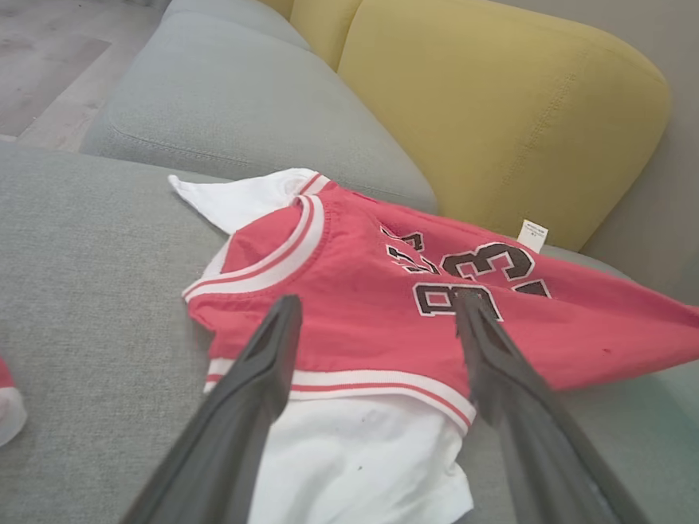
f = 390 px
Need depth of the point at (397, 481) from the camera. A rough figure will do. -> 18 cm
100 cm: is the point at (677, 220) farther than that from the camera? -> no
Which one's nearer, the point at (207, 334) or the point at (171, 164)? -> the point at (207, 334)
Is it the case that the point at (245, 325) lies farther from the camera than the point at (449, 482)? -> yes
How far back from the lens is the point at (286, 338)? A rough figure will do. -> 9 cm
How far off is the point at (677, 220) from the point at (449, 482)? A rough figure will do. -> 74 cm
